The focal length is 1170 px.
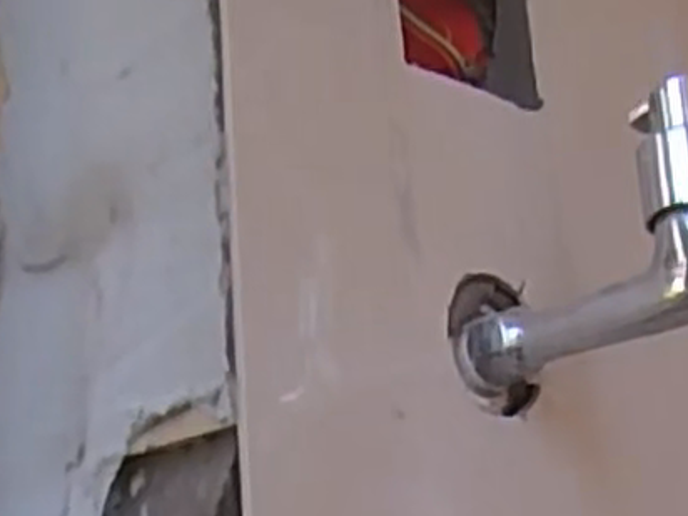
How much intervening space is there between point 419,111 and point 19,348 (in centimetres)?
16.5

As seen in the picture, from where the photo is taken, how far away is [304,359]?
1.052ft

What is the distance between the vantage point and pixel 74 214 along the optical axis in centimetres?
41.3

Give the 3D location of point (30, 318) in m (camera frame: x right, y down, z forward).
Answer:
(-0.107, 0.020, 0.426)

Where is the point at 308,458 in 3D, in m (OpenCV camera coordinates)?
(-0.009, 0.052, 0.312)

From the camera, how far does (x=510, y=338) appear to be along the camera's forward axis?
35.3cm

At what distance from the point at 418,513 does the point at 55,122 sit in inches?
7.79

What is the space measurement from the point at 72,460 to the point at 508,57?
20.9 centimetres

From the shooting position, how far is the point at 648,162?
0.33m

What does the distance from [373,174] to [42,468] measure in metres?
0.15

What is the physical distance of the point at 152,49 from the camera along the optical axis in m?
0.40

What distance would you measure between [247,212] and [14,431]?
0.15 metres

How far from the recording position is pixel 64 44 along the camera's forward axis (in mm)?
439

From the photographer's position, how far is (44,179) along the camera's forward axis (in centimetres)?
43.2

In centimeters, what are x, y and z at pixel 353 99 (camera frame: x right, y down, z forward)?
(0.3, -4.9, 36.3)

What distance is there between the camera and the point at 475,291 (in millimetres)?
373

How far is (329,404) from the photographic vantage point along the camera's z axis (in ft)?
1.06

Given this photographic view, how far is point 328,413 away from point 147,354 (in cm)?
7.9
